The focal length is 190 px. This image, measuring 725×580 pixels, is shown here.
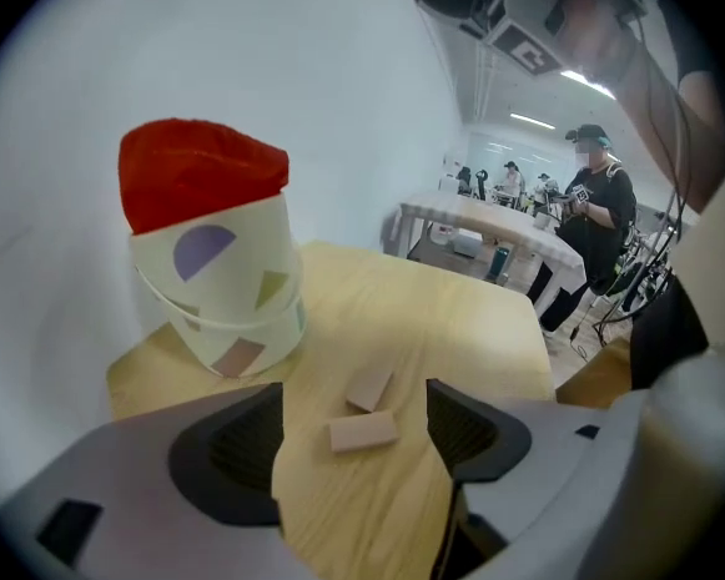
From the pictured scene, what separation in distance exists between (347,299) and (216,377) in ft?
0.78

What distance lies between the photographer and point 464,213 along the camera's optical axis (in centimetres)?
90.2

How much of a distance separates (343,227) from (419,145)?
1.15 meters

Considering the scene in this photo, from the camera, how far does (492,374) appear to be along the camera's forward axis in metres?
0.21

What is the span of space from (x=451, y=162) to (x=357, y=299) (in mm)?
3178

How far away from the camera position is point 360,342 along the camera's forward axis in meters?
0.26

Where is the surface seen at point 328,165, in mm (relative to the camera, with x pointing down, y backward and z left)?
(-402, -536, 105)

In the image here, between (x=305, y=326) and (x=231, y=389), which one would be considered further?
(x=305, y=326)

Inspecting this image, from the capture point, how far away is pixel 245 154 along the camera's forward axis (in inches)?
4.34

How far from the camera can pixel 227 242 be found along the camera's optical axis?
0.13m

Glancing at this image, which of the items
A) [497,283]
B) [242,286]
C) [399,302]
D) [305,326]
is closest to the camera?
[242,286]

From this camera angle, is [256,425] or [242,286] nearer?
[256,425]

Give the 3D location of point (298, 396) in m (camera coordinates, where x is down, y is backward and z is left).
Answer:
(0.120, -0.190, 0.071)

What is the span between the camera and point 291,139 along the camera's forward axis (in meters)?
0.38

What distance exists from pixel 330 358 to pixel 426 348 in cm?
13.3

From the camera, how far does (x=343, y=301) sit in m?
0.34

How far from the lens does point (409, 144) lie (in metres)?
1.06

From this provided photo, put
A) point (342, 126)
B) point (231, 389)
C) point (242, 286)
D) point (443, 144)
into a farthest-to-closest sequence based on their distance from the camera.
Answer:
point (443, 144) > point (342, 126) > point (231, 389) > point (242, 286)

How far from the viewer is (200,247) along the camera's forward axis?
115 millimetres

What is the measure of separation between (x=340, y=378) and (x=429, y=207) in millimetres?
973

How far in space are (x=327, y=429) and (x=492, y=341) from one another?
0.26 m

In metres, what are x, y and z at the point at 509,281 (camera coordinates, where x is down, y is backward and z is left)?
(-0.103, -1.868, -1.691)
